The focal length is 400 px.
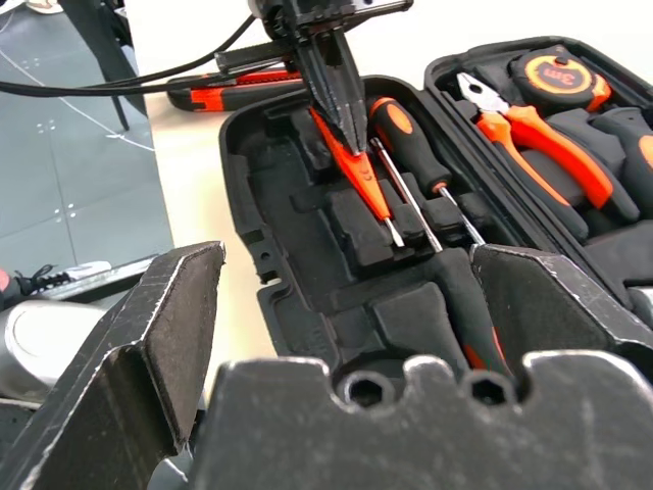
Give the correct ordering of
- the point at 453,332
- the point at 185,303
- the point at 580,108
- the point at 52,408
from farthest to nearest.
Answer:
1. the point at 580,108
2. the point at 453,332
3. the point at 185,303
4. the point at 52,408

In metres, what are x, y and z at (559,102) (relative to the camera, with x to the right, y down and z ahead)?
(0.159, -0.094, 0.272)

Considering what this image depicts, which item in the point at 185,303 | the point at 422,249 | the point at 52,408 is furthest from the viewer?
the point at 422,249

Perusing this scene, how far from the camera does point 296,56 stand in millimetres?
245

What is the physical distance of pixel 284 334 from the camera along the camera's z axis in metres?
0.185

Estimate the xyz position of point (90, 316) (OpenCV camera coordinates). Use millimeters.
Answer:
(-221, 72, 381)

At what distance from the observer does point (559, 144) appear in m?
0.247

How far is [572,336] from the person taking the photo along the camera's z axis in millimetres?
65

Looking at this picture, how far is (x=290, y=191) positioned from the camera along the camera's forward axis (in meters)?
0.258

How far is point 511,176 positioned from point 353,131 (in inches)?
3.72

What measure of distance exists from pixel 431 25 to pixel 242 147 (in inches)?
9.53

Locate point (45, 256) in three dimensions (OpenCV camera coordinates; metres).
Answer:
(-0.745, 0.042, 1.075)

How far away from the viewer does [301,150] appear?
264 mm

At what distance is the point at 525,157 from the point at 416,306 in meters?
0.131

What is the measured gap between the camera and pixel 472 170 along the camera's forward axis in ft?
0.776

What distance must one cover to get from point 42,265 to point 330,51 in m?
1.126

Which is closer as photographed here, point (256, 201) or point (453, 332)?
point (453, 332)

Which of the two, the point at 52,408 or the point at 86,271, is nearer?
the point at 52,408

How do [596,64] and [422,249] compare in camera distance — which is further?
[596,64]

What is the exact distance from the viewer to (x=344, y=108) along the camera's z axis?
23.6cm

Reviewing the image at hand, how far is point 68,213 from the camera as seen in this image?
3.803 ft

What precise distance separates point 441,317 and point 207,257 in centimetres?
12.9

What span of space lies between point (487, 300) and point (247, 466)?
0.245ft
